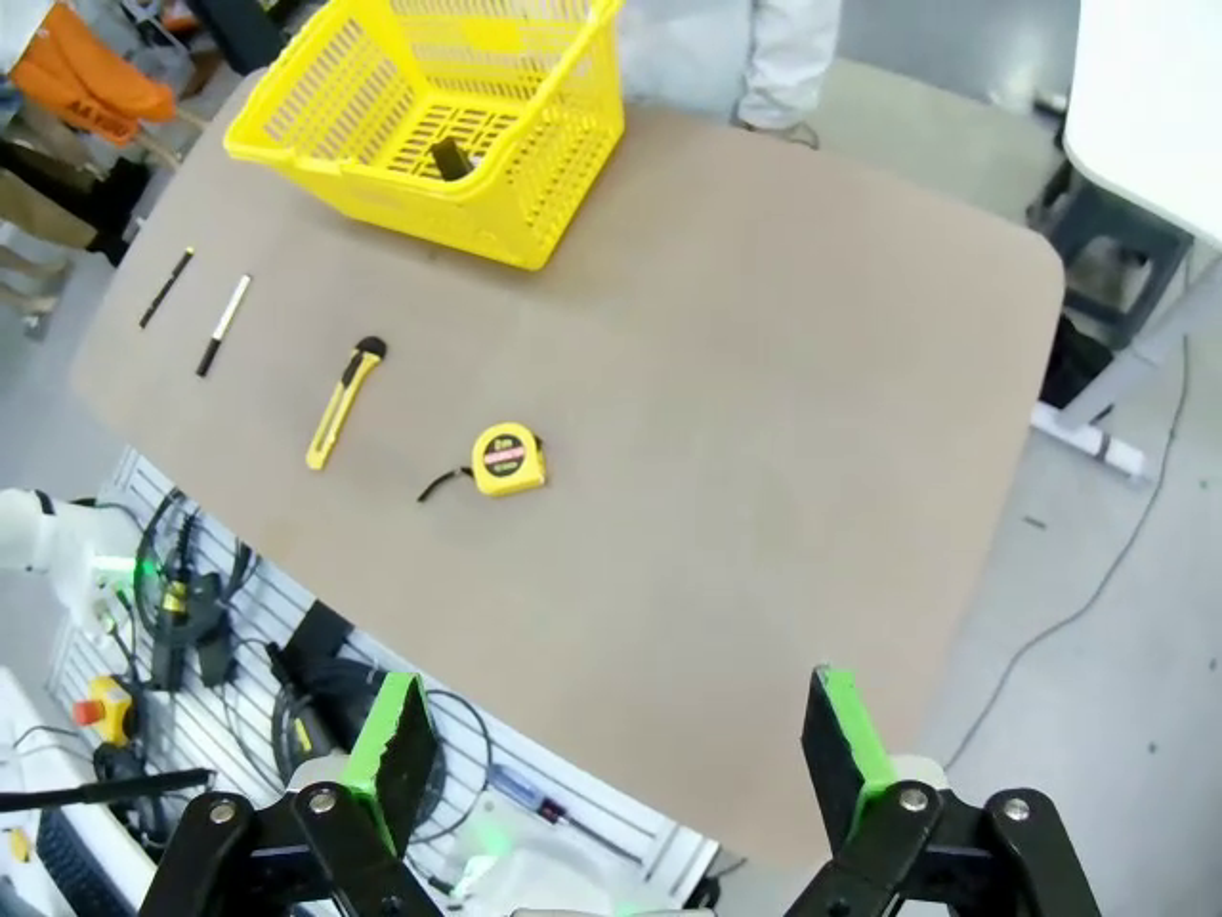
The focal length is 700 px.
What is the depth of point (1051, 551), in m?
1.290
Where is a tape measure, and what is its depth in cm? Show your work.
Pixel: (508, 463)
Endpoints: (479, 434), (483, 493)
Apparent size = sqrt((483 - 479)**2 + (493 - 434)**2) = 59 px
Actual size ~ 5.3 cm
Depth = focal length * actual size / apparent size = 700 * 5.3 / 59 = 62.9 cm
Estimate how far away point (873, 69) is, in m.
1.689
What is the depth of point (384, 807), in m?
0.102
